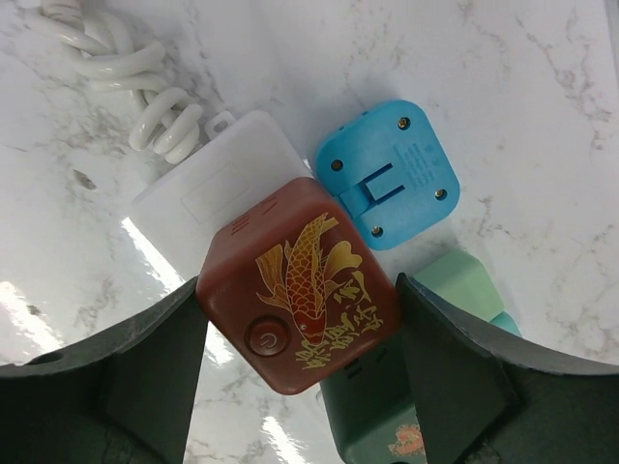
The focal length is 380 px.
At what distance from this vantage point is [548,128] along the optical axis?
0.209 meters

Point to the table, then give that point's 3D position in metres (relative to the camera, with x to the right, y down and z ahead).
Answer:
(542, 116), at (0.129, -0.064, 0.207)

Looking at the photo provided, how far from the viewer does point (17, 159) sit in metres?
0.183

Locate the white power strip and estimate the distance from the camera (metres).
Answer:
[208, 188], 0.188 metres

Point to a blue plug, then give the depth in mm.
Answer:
[387,174], 181 mm

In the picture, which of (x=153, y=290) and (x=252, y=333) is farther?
(x=153, y=290)

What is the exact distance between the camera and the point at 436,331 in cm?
10.1

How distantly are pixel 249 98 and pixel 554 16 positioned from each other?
162 millimetres

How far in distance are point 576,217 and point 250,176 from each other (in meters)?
0.197

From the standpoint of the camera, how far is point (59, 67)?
17.4 centimetres

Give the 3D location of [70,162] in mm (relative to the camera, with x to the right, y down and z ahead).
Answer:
(-118, -35, 186)

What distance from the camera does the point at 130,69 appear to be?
17.4cm

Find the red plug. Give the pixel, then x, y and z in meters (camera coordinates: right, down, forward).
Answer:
(300, 290), at (-0.002, 0.019, 0.127)

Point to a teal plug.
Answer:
(464, 280)

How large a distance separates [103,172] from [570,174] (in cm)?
25.8

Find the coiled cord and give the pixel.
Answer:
(126, 87)

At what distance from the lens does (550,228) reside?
228 millimetres

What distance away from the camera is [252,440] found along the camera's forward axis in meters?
0.248

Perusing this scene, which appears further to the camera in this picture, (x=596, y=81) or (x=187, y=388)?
(x=596, y=81)

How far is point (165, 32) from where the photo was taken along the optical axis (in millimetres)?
175

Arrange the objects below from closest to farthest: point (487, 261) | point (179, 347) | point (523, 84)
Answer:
point (179, 347)
point (523, 84)
point (487, 261)

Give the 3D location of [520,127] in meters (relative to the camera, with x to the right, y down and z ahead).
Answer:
(0.118, -0.058, 0.207)

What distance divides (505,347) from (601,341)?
0.246 meters
